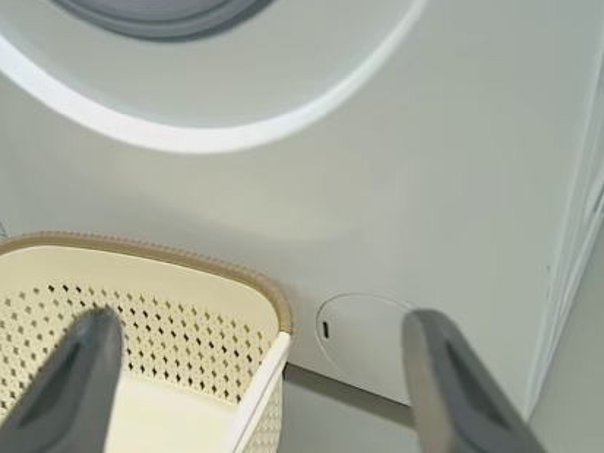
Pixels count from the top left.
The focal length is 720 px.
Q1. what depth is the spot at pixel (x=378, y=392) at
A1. 580 mm

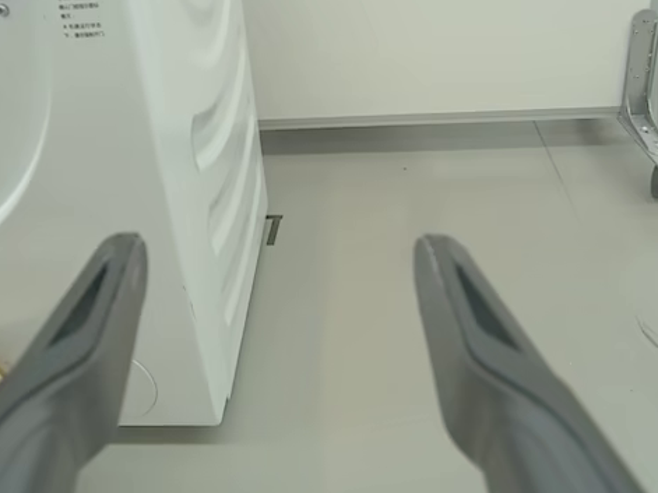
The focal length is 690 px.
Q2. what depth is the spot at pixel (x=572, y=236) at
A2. 972 mm

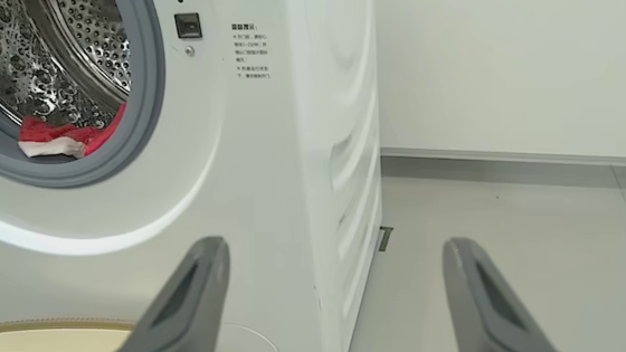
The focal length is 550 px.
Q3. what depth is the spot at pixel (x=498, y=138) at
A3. 1062 mm

